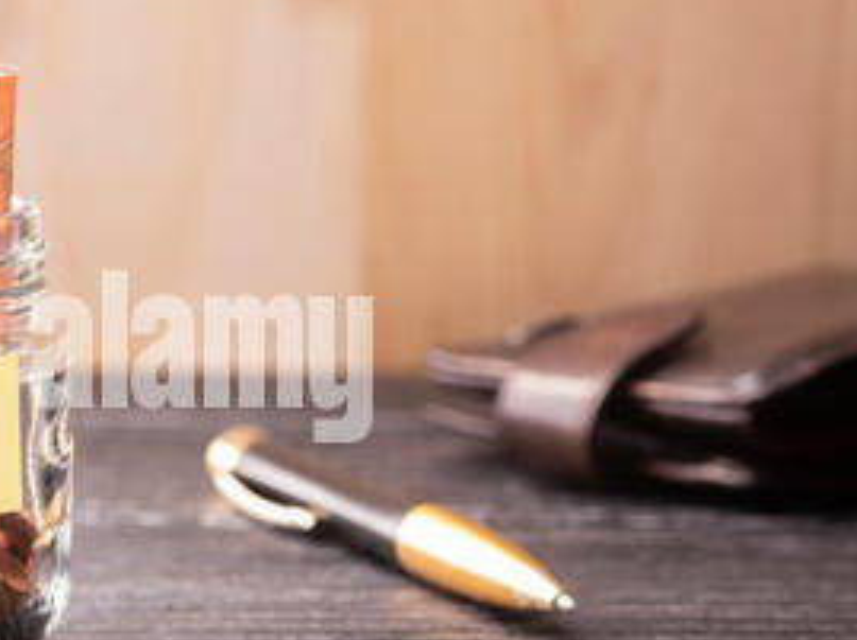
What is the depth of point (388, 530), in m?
0.63
